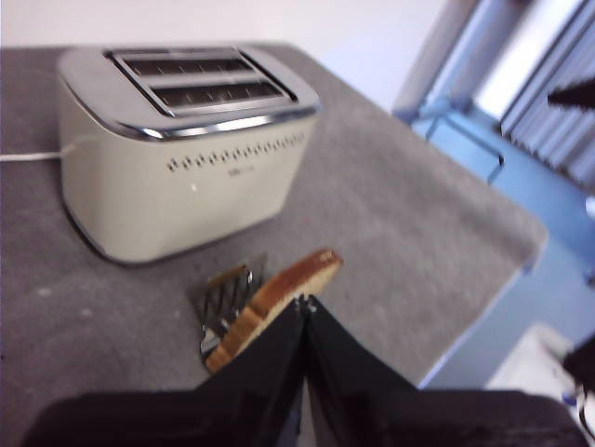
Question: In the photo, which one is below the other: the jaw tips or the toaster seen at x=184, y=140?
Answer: The jaw tips appear below the toaster seen at x=184, y=140 in the photo.

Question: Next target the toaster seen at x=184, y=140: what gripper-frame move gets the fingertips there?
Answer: 100mm to the left, 13mm up and 241mm forward from the fingertips.

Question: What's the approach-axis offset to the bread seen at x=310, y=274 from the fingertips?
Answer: It's 176mm.

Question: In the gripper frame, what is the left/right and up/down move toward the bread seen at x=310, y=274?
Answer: To line the gripper up with the bread seen at x=310, y=274 in its own frame, it should move 5mm to the right and 78mm down.

